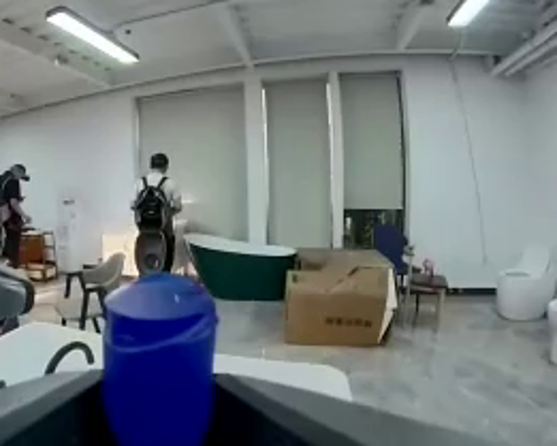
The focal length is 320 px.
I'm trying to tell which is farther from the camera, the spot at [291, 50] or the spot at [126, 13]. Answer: spot at [291, 50]
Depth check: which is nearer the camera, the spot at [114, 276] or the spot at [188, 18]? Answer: spot at [114, 276]
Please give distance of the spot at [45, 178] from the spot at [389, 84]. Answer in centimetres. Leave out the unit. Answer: 523
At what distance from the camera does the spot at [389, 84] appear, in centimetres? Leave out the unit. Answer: 397
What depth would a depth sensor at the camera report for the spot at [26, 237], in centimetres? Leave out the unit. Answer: 376
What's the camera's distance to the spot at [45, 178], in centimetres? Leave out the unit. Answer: 425
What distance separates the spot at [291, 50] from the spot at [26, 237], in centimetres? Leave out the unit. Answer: 452
